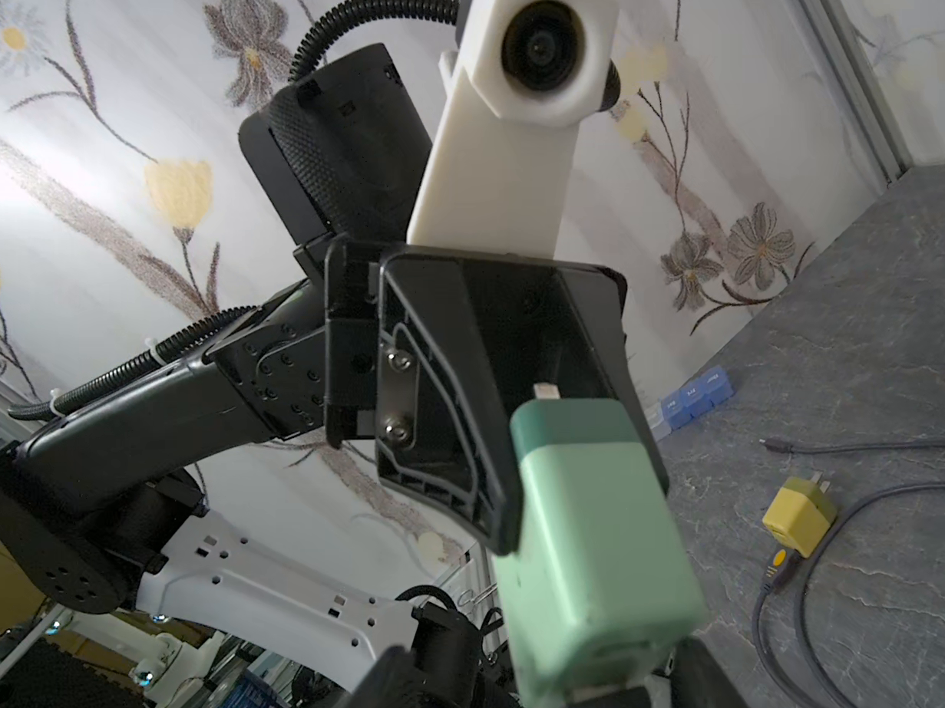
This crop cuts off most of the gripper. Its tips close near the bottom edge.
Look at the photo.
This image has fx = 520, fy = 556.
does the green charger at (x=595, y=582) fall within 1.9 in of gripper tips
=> yes
